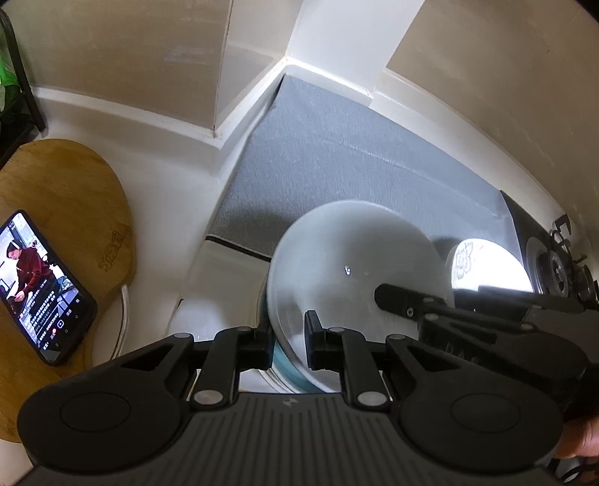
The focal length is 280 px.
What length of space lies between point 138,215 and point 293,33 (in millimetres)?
333

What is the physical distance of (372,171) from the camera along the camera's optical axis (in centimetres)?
37.0

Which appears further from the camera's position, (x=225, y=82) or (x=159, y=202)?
(x=159, y=202)

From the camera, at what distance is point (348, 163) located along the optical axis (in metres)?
0.363

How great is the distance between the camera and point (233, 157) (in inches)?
12.20

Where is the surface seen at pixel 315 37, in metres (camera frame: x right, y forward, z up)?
(0.036, 0.323, 0.317)

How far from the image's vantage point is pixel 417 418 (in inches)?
1.98

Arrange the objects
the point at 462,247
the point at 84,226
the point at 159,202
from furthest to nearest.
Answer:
the point at 462,247, the point at 159,202, the point at 84,226

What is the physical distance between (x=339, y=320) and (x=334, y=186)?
20.2 centimetres

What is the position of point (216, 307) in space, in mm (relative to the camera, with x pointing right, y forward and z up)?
(-67, 243, -48)

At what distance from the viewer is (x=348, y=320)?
0.185m

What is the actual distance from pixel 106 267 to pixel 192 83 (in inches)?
7.15

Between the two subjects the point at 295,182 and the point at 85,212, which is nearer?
the point at 85,212

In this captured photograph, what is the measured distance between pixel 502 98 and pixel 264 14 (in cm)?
53.0

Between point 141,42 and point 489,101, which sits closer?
point 141,42

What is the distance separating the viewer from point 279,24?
25.1 cm

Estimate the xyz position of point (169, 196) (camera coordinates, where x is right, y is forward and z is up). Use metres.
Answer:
(-0.129, 0.278, 0.061)

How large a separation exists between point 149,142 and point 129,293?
16.6 centimetres

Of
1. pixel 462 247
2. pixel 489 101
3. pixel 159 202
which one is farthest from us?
pixel 489 101

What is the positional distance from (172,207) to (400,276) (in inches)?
8.93

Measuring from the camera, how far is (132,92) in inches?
8.85

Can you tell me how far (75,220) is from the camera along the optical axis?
0.220 meters

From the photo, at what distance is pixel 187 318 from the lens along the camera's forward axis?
0.765 ft
